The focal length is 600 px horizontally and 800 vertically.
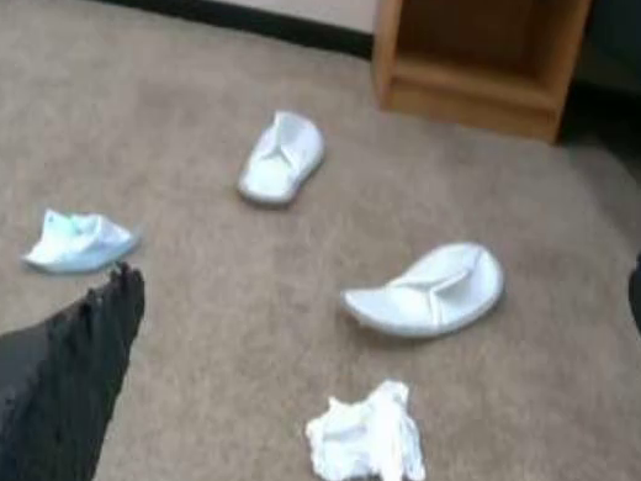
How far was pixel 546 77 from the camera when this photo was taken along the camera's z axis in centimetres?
136.5

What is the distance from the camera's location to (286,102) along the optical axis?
4.082ft

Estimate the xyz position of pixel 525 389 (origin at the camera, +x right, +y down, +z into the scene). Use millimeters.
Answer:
(236, 128, 677)

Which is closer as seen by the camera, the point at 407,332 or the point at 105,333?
the point at 105,333

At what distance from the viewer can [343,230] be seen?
88.8 centimetres

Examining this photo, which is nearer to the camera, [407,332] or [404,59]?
[407,332]

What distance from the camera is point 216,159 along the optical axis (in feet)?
3.27

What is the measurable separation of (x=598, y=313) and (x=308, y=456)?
49.1cm

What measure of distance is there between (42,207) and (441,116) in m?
0.84

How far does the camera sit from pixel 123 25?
145.4 centimetres

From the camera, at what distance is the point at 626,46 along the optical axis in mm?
1127

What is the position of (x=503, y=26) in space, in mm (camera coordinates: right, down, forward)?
(459, -400, 1520)

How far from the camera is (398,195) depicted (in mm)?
1003

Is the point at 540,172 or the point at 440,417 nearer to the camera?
the point at 440,417

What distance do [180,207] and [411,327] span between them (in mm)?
363

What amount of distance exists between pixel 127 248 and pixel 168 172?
0.21 m

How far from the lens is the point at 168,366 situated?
2.020 feet

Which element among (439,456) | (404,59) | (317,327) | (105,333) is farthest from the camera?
(404,59)

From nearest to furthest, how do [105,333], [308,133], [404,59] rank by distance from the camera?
[105,333], [308,133], [404,59]

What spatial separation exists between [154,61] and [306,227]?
0.60 meters

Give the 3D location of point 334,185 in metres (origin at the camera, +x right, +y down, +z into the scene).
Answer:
(0.024, -0.066, 0.997)

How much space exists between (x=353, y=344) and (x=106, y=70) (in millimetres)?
774

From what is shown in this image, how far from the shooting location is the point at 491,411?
0.64 meters
